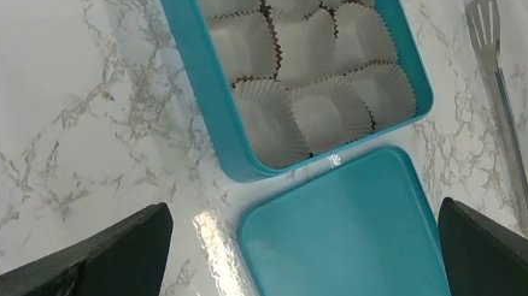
(1) Suppose the teal lid leans over sideways onto the marble. Which side of the teal lid should be propped, right or left, camera's view?
Solution: left
(2) On a mirror-reversed display of this view, which side of the marble would the teal lid show up on, right or left?
Solution: left
(3) Printing this photo line by line beginning at the top, would the teal lid start printing later than the marble?
Solution: yes
